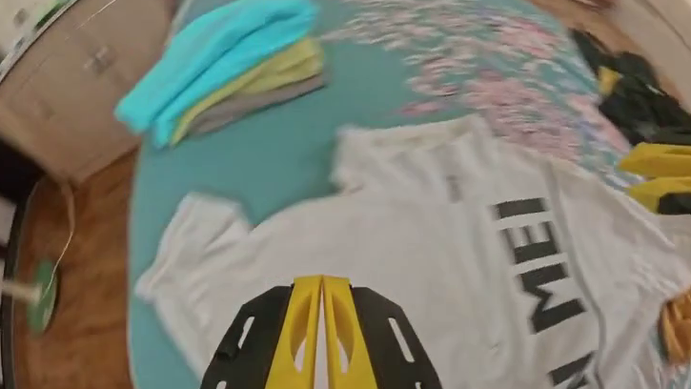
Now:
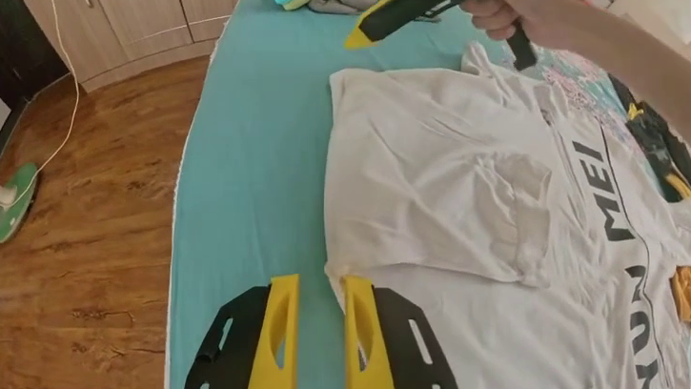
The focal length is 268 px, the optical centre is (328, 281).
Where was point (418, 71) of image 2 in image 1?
[276, 214]
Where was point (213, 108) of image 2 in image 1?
[136, 296]
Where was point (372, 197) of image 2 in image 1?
hidden
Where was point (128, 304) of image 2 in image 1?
hidden
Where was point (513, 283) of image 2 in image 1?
out of view
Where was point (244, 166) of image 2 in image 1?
[162, 354]
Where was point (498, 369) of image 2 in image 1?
out of view
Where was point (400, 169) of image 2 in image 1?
hidden
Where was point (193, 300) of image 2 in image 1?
out of view
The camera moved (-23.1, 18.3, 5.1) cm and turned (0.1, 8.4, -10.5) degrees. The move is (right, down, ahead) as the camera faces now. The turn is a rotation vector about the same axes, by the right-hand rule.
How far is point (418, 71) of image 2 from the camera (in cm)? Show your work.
Same point in image 1: (276, 214)
Lens distortion: too large to triangulate
Estimated depth ≈ 29.4 cm
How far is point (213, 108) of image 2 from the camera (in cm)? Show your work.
Same point in image 1: (136, 296)
Lens distortion: too large to triangulate
Estimated depth ≈ 28.3 cm
